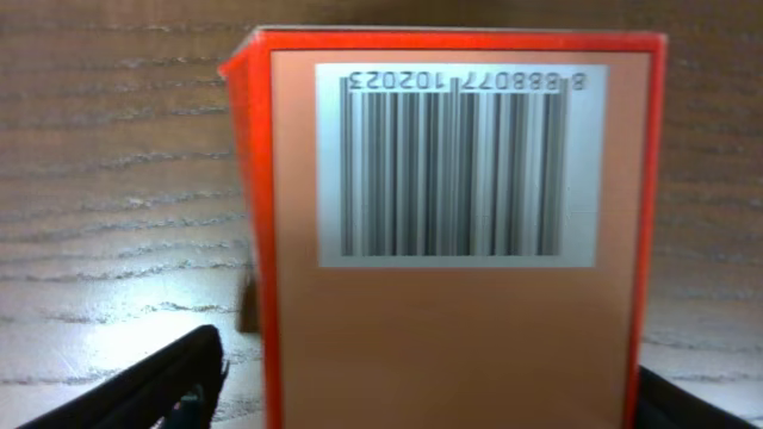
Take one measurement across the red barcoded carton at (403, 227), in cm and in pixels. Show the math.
Actual span ≈ 6.1 cm
Edges: (254, 227), (651, 227)
Span in pixels = 651 - 254 = 397 px
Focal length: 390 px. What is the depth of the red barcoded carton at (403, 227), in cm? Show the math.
Depth = focal length × actual span / span in pixels = 390 × 6.1 / 397 = 6.0 cm
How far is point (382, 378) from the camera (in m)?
0.061
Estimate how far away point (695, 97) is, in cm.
9.6
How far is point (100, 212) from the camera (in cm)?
9.7
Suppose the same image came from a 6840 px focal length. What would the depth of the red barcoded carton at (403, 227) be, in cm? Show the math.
Depth = focal length × actual span / span in pixels = 6840 × 6.1 / 397 = 105.1 cm
